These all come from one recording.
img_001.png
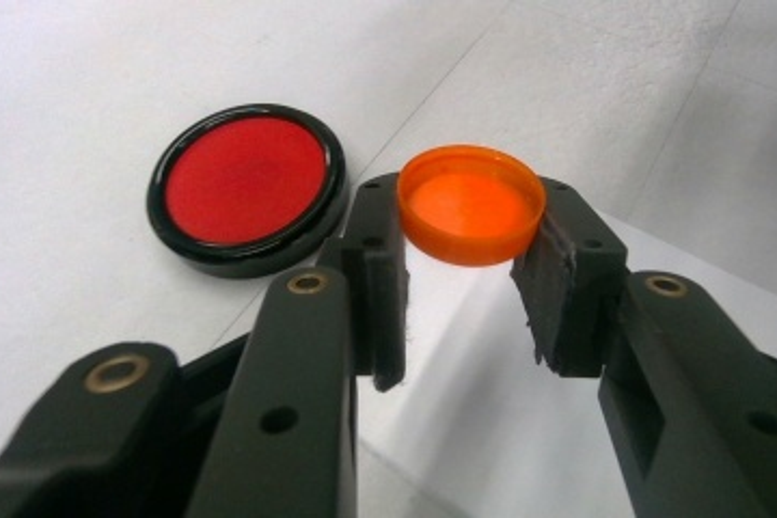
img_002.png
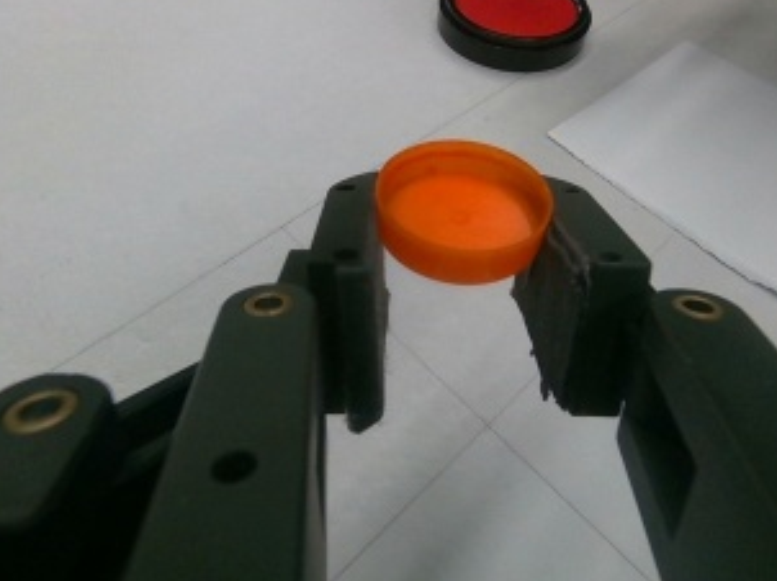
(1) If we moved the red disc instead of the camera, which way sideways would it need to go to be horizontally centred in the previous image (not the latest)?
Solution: right
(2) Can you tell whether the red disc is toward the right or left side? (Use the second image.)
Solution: right
